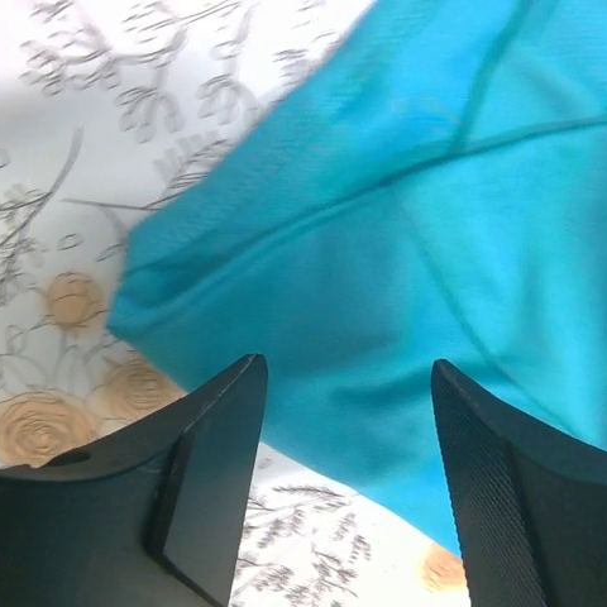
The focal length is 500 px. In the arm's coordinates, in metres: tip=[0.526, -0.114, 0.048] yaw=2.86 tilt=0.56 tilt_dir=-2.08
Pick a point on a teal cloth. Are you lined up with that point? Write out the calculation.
Teal cloth: at (508, 189)
Spot straight below the gripper: (335, 335)
Offset right in the picture ≈ 0.060 m
Offset up in the picture ≈ 0.050 m
Picture right, in the arm's axes = (cos(yaw), sin(yaw)) = (cos(2.86), sin(2.86)) = (-0.961, 0.278)
Picture up, in the arm's axes = (-sin(yaw), cos(yaw)) = (-0.278, -0.961)
Move = offset right · picture right + offset up · picture up = 0.060 · (-0.961, 0.278) + 0.050 · (-0.278, -0.961) = (-0.072, -0.031) m
Target = tip + move = (0.526, -0.114) + (-0.072, -0.031) = (0.454, -0.145) m
Length of the move = √((-0.072)² + (-0.031)²) = 0.078 m
Lined up (within 0.02 m)? 0.078 ≥ 0.02, so no
